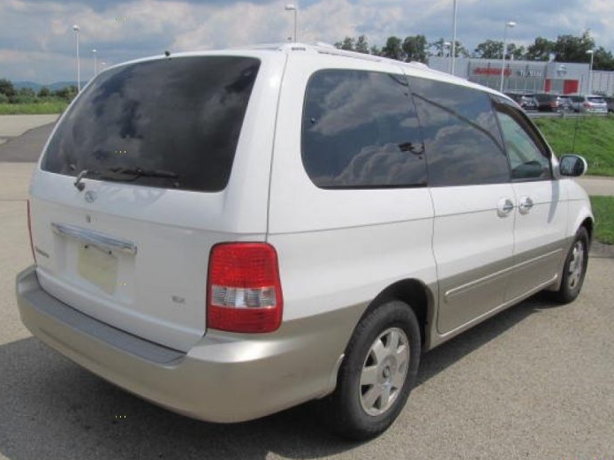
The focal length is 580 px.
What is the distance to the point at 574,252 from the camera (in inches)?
212

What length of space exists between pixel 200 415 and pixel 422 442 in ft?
4.19

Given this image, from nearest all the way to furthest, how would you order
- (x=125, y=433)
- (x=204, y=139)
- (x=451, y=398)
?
(x=204, y=139) < (x=125, y=433) < (x=451, y=398)

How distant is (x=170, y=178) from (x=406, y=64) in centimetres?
171

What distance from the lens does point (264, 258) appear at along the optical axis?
2341 millimetres

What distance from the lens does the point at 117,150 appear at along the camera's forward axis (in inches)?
110

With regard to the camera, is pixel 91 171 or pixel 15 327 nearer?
pixel 91 171

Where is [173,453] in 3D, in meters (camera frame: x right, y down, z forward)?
(-0.66, 1.11, 2.85)

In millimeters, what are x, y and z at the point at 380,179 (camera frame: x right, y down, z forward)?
(365, -251, 2919)

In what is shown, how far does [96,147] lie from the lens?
2932mm

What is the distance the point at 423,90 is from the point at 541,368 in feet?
6.83

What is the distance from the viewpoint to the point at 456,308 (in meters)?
3.53

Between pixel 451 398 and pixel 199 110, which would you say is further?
pixel 451 398

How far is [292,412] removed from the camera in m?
3.28

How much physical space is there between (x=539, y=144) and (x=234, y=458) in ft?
11.2

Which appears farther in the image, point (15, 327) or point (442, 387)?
point (15, 327)

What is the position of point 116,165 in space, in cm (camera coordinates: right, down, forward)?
(-91, -31, 276)

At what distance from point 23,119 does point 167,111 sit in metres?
39.8

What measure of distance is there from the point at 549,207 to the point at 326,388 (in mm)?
2829

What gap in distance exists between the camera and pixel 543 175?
4.63 m

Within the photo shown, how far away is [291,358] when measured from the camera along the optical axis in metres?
2.45

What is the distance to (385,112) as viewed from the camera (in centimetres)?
310

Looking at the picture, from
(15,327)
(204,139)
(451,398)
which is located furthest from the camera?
(15,327)
